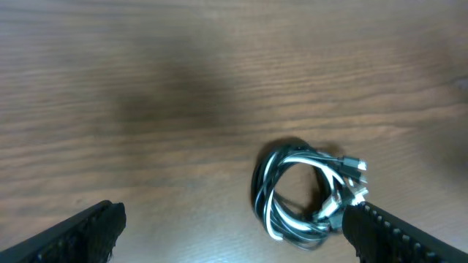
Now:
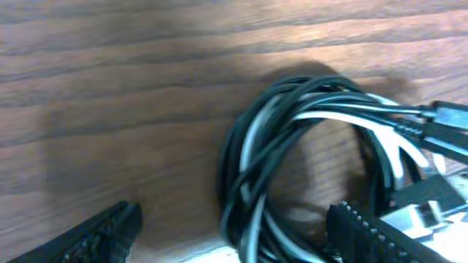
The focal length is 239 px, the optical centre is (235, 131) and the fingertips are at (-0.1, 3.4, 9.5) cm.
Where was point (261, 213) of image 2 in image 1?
[271, 198]
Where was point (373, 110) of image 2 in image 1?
[319, 159]
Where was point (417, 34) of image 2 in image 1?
[343, 125]
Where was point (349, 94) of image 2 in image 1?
[309, 151]
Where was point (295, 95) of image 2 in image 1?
[285, 151]
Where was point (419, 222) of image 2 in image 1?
[334, 202]
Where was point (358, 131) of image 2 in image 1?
[315, 168]
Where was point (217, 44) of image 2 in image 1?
[250, 128]
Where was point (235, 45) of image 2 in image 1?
[258, 129]
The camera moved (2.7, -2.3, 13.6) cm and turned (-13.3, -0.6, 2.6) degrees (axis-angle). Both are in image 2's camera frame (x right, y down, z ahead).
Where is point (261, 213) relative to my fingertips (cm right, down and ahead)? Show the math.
Same point in image 1: (271, 198)
Lens distortion: small
Without the rotation = (271, 198) rotated by (13.3, 0.6, -2.6) degrees = (274, 139)
Shift in y = 139 - 213 = -74 px
Pixels from centre = 139 - 131 = 8 px
Depth = (focal length * move down - pixels from centre * move ahead) / shift = (239 * (-2.3) - 8 * 13.6) / (-74) = (-549.7 - 108.8) / (-74) = -658.5 / (-74) = 8.9 cm
Right of the camera = (x - centre x) * depth / focal length = (261 - 235) * 8.9 / 239 = 1.0 cm
Down from the camera = (y - centre y) * depth / focal length = (213 - 131) * 8.9 / 239 = 3.1 cm
Offset = (right, down, depth) - fingertips = (1.0, 3.1, 8.9) - (-0.1, 3.4, 9.5) = (1.1, -0.3, -0.6) cm
Between the fingers? yes
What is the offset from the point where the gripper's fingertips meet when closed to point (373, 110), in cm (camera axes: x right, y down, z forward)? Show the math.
Same point in image 1: (319, 159)
Lens distortion: small
Without the rotation = (319, 159) rotated by (13.3, 0.6, -2.6) degrees = (322, 99)
Shift in x = 322 - 373 = -51 px
Pixels from centre = 322 - 235 = 87 px
Depth = (focal length * move right - pixels from centre * move ahead) / shift = (239 * 2.7 - 87 * 13.6) / (-51) = (645.3 - 1183.2) / (-51) = -537.9 / (-51) = 10.5 cm
Right of the camera = (x - centre x) * depth / focal length = (373 - 235) * 10.5 / 239 = 6.1 cm
Down from the camera = (y - centre y) * depth / focal length = (110 - 131) * 10.5 / 239 = -0.9 cm
Offset = (right, down, depth) - fingertips = (6.1, -0.9, 10.5) - (-0.1, 3.4, 9.5) = (6.2, -4.3, 1.0) cm
Between the fingers? no
